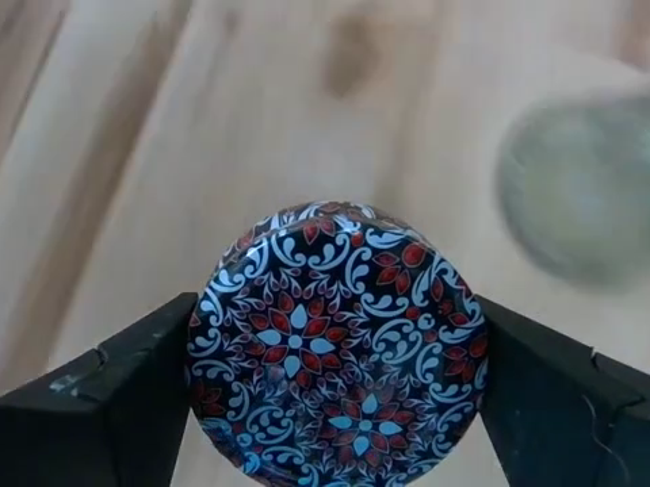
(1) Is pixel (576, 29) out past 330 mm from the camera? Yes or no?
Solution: no
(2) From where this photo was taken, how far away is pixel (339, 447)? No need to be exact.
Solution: 87 mm
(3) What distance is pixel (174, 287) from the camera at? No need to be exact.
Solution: 149 mm
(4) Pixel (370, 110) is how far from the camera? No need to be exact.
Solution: 162 mm
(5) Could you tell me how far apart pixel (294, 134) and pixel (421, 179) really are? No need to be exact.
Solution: 48 mm
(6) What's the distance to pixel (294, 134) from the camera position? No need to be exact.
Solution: 158 mm
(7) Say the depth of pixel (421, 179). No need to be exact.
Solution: 161 mm
